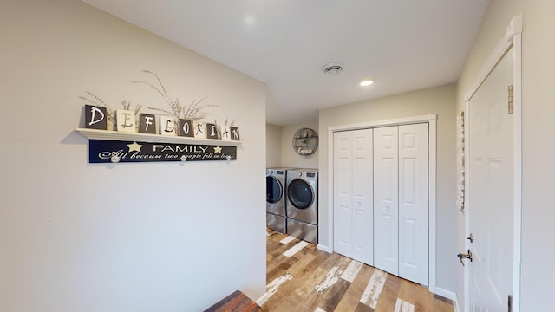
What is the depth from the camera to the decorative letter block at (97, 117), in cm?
96.9
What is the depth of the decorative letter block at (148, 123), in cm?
113.4
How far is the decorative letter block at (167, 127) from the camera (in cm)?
121.8
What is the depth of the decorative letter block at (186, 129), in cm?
130.8
